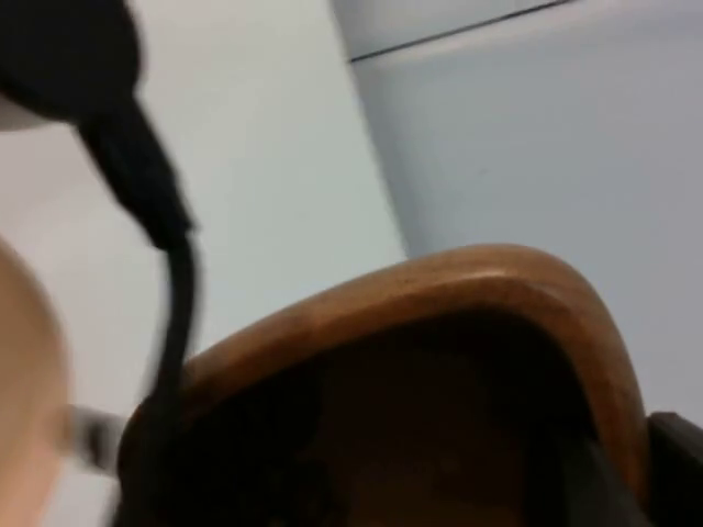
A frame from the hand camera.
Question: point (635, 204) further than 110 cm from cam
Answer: No.

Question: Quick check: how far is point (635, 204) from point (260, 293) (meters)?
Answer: I'd say 0.281 m.

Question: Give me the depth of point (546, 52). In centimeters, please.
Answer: I'd say 47.6 cm.

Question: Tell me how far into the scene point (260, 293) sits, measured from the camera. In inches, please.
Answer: That's 18.1 in.

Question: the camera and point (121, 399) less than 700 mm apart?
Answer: Yes.

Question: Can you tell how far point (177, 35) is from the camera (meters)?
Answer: Approximately 0.404 m.

